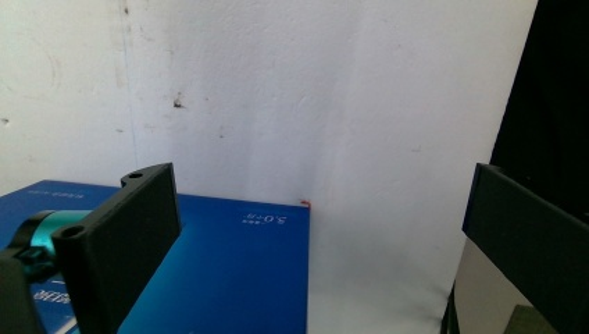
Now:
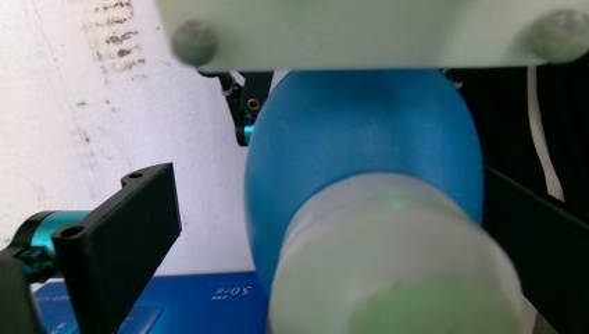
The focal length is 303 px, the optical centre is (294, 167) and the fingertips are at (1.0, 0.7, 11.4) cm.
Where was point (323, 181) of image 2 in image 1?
out of view
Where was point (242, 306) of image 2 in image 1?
[279, 234]
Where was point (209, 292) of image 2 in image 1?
[238, 216]
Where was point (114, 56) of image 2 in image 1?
out of view
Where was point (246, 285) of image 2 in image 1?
[281, 216]
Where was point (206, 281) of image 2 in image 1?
[235, 206]
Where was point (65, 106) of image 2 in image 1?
out of view
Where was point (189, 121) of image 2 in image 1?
[254, 11]
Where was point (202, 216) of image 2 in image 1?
[242, 130]
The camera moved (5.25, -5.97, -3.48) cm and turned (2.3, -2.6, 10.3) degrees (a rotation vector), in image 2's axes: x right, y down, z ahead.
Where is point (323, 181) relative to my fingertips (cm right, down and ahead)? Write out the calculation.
Same point in image 1: out of view, so can't triangulate
Depth by eye ≈ 6.5 cm
Right of the camera = (x - centre x) · depth / focal length = (323 - 294) · 6.5 / 303 = 0.6 cm
Down from the camera = (y - centre y) · depth / focal length = (181 - 167) · 6.5 / 303 = 0.3 cm
Offset = (right, down, depth) - fingertips = (0.6, 0.3, 6.5) - (1.0, 0.7, 11.4) = (-0.4, -0.4, -4.9) cm
Between the fingers? no
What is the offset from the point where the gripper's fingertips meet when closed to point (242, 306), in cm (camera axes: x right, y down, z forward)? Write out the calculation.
Same point in image 1: (279, 234)
Lens distortion: small
With the camera's turn undone = (279, 234) rotated by (-2.3, 2.6, -10.3) degrees = (306, 247)
Disparity in x = 306 - 242 = 64 px
Pixels from centre = 306 - 294 = 12 px
Depth = (focal length · move right - pixels from centre · move ahead) / disparity = (303 · 5.25 - 12 · (-3.48)) / 64 = (1590.75 - (-41.76)) / 64 = 1632.51 / 64 = 25.5 cm
Right of the camera = (x - centre x) · depth / focal length = (242 - 294) · 25.5 / 303 = -4.4 cm
Down from the camera = (y - centre y) · depth / focal length = (306 - 167) · 25.5 / 303 = 11.7 cm
Offset = (right, down, depth) - fingertips = (-4.4, 11.7, 25.5) - (1.0, 0.7, 11.4) = (-5.4, 11.0, 14.1) cm
Between the fingers? no
